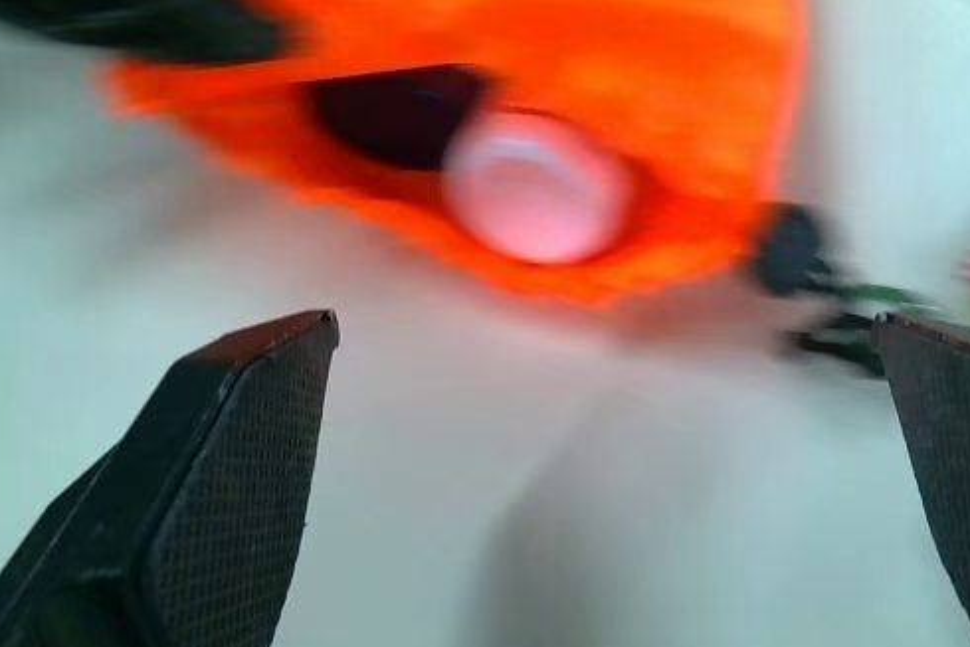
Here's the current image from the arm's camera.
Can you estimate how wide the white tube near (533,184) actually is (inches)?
1.4 in.

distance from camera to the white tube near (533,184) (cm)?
14.7 cm.

